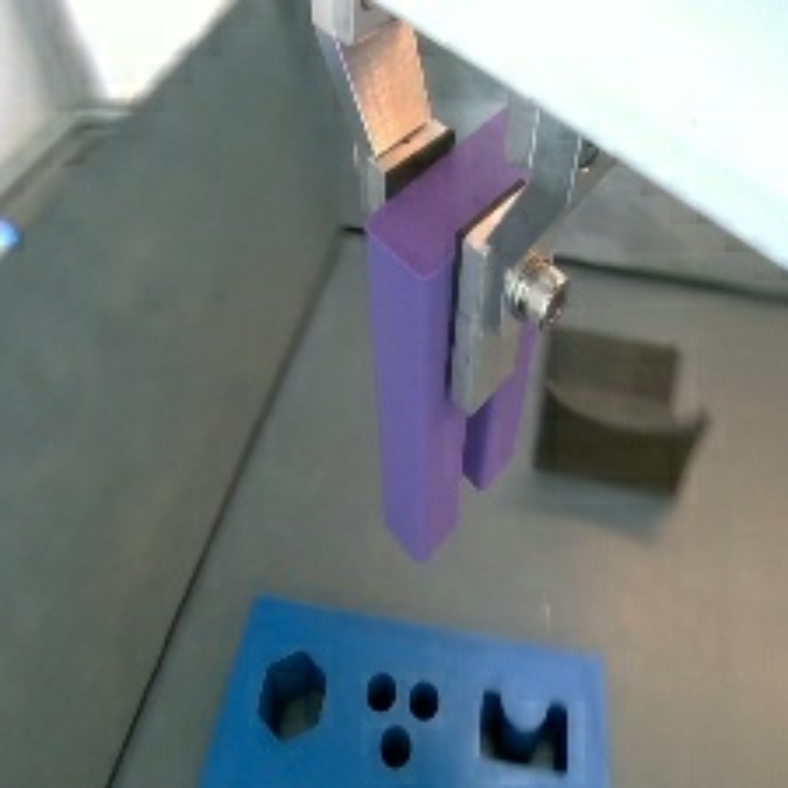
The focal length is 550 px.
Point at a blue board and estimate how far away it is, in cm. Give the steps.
Location: (344, 744)
Endpoints: (211, 747), (604, 747)
Size in pixels = 604 − 211 = 393 px
Physical size ≈ 22.8 cm
Distance = focal length × physical size ÷ size in pixels = 550 × 22.8 ÷ 393 = 31.9 cm
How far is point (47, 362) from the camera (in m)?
0.386
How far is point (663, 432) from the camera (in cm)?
41.5
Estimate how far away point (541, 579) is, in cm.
42.3
